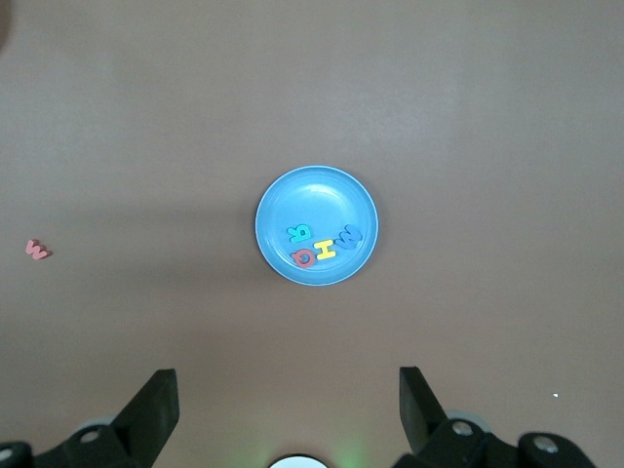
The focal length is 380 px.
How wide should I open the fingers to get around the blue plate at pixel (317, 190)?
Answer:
roughly 0.200m
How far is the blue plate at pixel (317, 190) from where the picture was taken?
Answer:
roughly 0.613m
